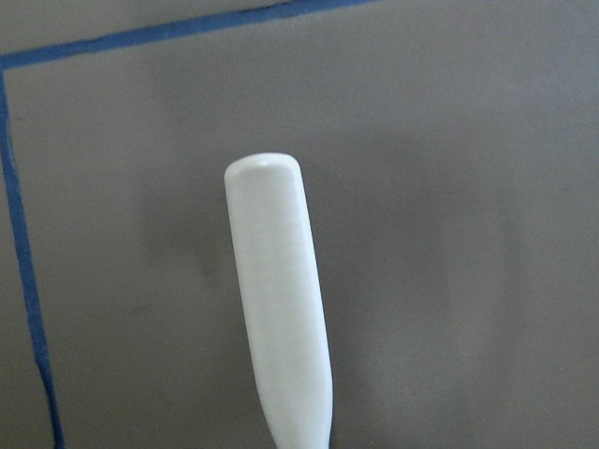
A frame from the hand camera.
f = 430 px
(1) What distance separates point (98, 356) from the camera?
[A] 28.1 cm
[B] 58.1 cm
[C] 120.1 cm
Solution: [A]
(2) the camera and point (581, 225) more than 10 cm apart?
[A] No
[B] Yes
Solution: [B]
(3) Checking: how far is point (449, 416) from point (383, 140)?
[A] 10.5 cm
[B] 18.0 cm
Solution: [B]
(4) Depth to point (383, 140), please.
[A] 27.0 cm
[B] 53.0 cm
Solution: [A]
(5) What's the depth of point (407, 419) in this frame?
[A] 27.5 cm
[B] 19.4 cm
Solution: [A]
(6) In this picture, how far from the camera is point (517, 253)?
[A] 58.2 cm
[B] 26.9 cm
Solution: [B]
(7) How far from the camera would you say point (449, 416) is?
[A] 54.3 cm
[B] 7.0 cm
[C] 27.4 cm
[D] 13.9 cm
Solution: [C]
